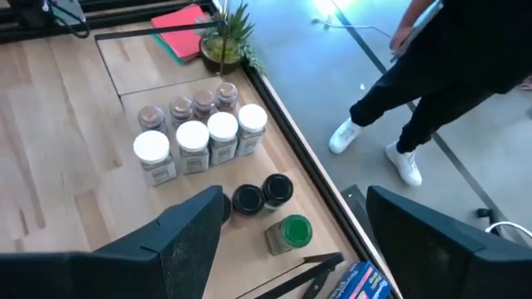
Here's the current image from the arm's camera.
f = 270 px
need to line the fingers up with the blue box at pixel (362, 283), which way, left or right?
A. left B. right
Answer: B
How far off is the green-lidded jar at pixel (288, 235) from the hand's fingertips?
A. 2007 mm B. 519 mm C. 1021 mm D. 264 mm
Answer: D
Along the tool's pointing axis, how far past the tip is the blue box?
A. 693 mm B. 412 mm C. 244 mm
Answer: C
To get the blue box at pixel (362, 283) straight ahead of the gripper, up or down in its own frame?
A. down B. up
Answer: A
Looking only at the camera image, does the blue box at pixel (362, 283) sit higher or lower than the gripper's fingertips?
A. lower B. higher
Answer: A
